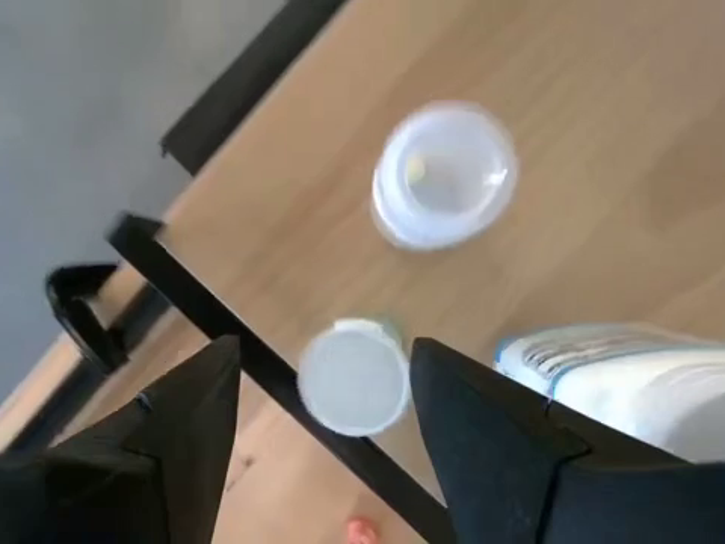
Q1. In which direction and by how much should the end effector translate sideways to align with the frosted white bottle at (671, 386)?
Options: 6.3 cm left | 6.3 cm right
A1. 6.3 cm right

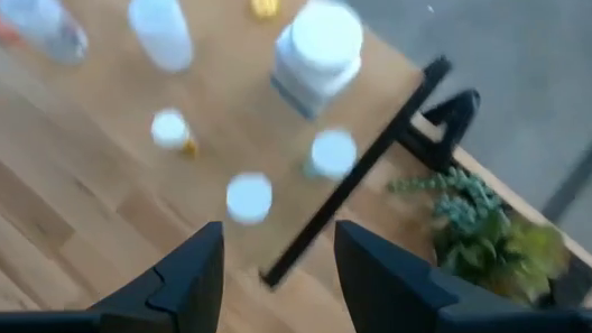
Q2. In which direction and by how much should the end effector translate sideways to align with the bottle at (30, 9)?
Options: 14.7 cm right | 14.7 cm left
A2. 14.7 cm left

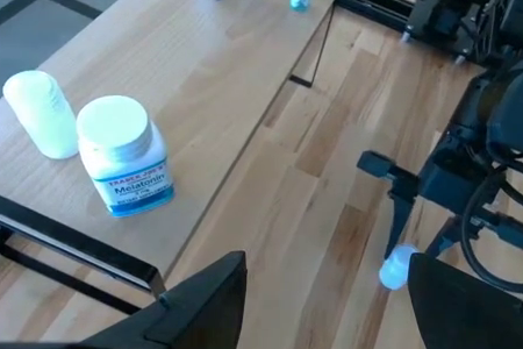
Q3. In which direction and by how much should the end effector translate sideways to align with the frosted white bottle at (121, 142)?
Options: 11.4 cm right | 11.4 cm left
A3. 11.4 cm left

